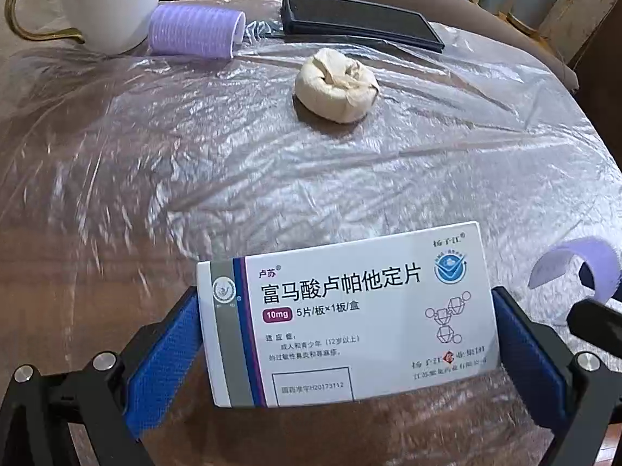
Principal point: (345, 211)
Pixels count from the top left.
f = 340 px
so where's the crumpled beige wad relative to the camera? x, y, z please, in centimetres, axes x right, y down, z forward. (-0.4, -7.1, 20.8)
What is the 3D position of the purple hair roller relative to the camera, given as x, y, z in centimetres with axes x right, y down, z forward? (-10.6, -12.4, 20.1)
